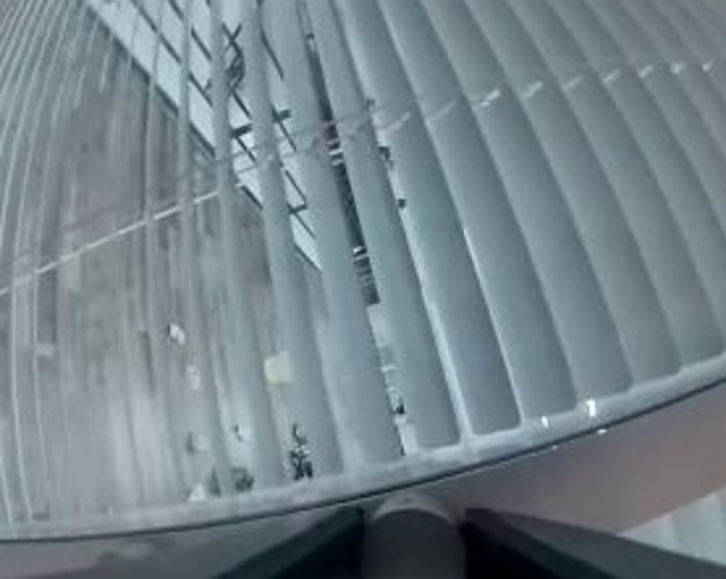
Please report the distance between the lens and the small round knob seen at (412, 559). In inches, please. A rough figure will do. About 4 inches
Give the 3D distance separating the small round knob seen at (412, 559) and the surface at (630, 9). In inches, please. A rough figure will do. About 12 inches
The surface at (617, 488) and the surface at (630, 9): which of them is farther from the lens? The surface at (630, 9)
How far is the surface at (56, 506) from where the picture was taken (inches)? A rough figure will do. About 6 inches
